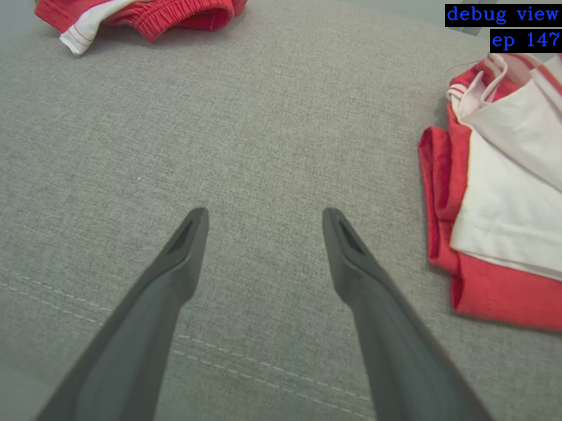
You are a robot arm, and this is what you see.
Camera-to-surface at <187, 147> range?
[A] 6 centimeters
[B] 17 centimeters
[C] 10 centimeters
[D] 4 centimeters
[B] 17 centimeters
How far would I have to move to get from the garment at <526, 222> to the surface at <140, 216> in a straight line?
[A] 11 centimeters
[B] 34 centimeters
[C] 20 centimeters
[C] 20 centimeters
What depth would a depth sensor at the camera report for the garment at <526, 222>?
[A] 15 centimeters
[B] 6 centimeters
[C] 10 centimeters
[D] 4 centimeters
[A] 15 centimeters
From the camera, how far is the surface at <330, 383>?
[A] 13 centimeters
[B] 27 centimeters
[A] 13 centimeters
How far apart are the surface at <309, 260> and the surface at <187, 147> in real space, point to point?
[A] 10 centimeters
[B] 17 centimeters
[A] 10 centimeters
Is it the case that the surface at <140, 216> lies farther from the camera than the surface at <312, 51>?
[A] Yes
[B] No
[B] No
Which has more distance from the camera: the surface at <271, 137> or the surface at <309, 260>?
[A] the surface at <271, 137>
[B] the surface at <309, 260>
[A] the surface at <271, 137>
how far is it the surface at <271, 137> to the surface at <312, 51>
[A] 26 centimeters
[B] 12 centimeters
[B] 12 centimeters
